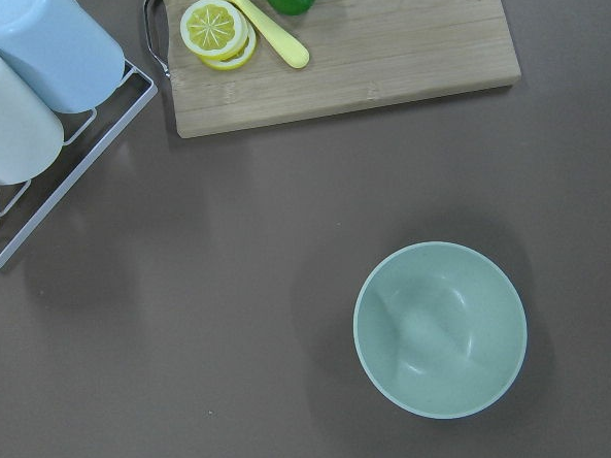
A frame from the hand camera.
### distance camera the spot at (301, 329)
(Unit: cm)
Around 42.7 centimetres.

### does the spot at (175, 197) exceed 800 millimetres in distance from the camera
No.

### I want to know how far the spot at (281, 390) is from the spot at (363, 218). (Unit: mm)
Around 170 millimetres.

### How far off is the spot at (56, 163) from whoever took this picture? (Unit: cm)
Around 44.4 centimetres.

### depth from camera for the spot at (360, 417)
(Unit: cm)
Around 41.6 centimetres.

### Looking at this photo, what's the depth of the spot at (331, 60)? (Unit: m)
Around 0.451 metres.

